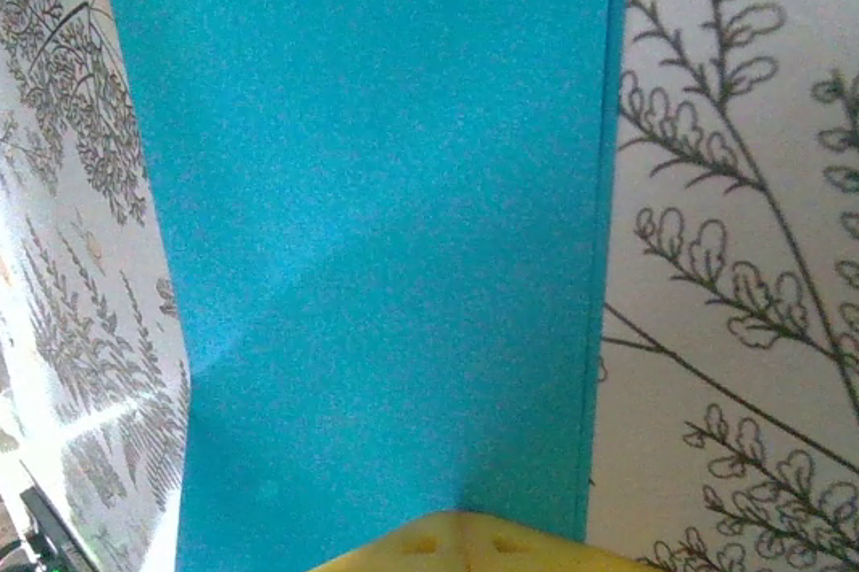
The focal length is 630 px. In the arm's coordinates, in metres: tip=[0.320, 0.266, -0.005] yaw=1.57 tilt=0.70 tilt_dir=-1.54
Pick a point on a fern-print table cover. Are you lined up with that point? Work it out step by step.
Fern-print table cover: at (788, 448)
Where the gripper would land, going straight down: (476, 539)
Offset right in the image ≈ 0.037 m
Offset up in the image ≈ 0.037 m
Image right, in the arm's axes = (cos(yaw), sin(yaw)) = (cos(1.57), sin(1.57)) = (0.001, 1.000)
Image up, in the arm's axes = (-sin(yaw), cos(yaw)) = (-1.000, 0.001)
Move = offset right × image right + offset up × image up = 0.037 × (0.001, 1.000) + 0.037 × (-1.000, 0.001) = (-0.037, 0.037) m
New position = tip + move = (0.320, 0.266) + (-0.037, 0.037) = (0.283, 0.303) m
Distance to move = √((-0.037)² + 0.037²) = 0.052 m
Lined up (within 0.02 m)? 0.052 ≥ 0.02, so no
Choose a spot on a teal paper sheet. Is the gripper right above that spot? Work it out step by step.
Teal paper sheet: at (376, 94)
Where the gripper would land, going straight down: (476, 539)
Offset right in the image ≈ -0.013 m
Offset up in the image ≈ 0.063 m
Image right, in the arm's axes = (cos(yaw), sin(yaw)) = (cos(1.57), sin(1.57)) = (0.001, 1.000)
Image up, in the arm's axes = (-sin(yaw), cos(yaw)) = (-1.000, 0.001)
Move = offset right × image right + offset up × image up = -0.013 × (0.001, 1.000) + 0.063 × (-1.000, 0.001) = (-0.063, -0.013) m
New position = tip + move = (0.320, 0.266) + (-0.063, -0.013) = (0.257, 0.253) m
Distance to move = √((-0.063)² + (-0.013)²) = 0.064 m
Lined up (within 0.02 m)? 0.064 ≥ 0.02, so no
